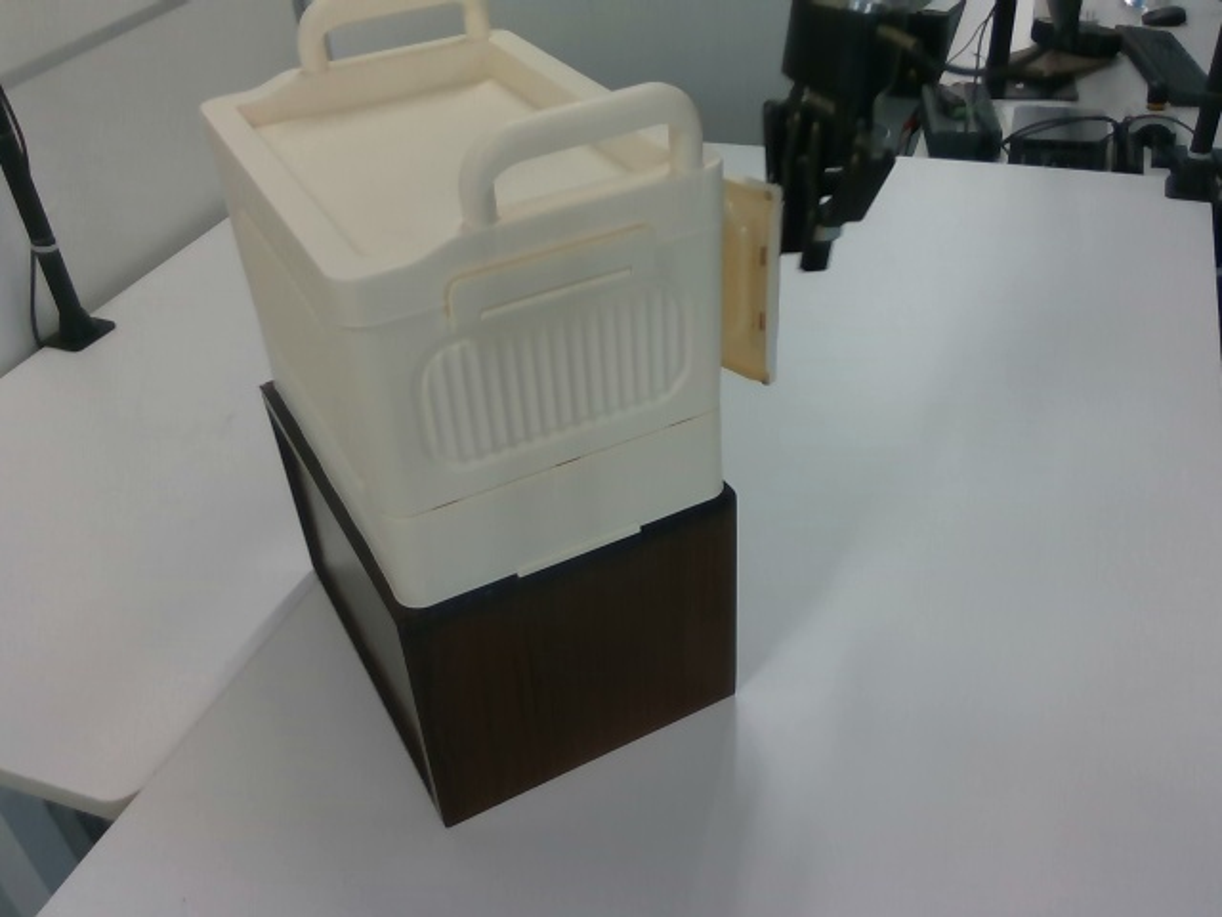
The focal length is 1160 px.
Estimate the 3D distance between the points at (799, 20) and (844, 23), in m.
0.03
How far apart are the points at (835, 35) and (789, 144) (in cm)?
9.3
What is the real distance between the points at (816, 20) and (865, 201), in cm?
12.0
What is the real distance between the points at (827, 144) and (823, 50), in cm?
6.3
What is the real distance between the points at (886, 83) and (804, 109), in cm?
6.0
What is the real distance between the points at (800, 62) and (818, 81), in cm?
1.7
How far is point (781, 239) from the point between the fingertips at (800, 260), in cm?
2.1
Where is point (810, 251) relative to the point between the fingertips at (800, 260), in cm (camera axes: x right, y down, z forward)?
0.3, -0.2, -2.5
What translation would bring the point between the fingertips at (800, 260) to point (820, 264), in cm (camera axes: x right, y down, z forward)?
1.0, 0.7, -2.3
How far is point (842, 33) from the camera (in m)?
0.73
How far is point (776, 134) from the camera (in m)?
0.83
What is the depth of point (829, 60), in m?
0.74
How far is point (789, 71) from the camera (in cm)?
76.0
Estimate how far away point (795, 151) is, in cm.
80.6
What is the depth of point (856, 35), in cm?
72.6
